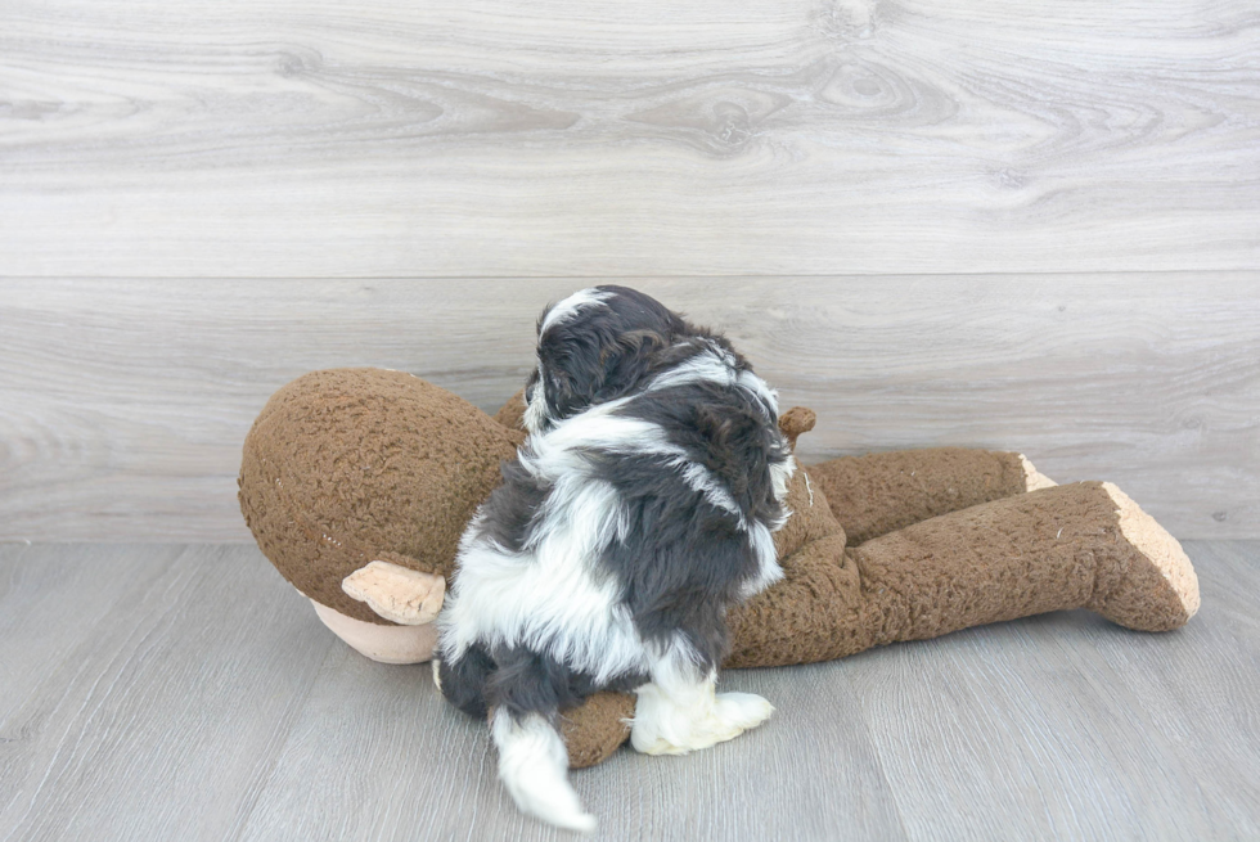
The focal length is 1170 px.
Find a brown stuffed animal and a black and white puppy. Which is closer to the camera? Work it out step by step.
Brown stuffed animal: pixel (837, 549), depth ~ 74.8 cm
Black and white puppy: pixel (617, 541), depth ~ 62.1 cm
Depths: 62.1 < 74.8
Answer: black and white puppy
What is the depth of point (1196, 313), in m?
0.844
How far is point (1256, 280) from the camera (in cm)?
84.0
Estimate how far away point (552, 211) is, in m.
0.821
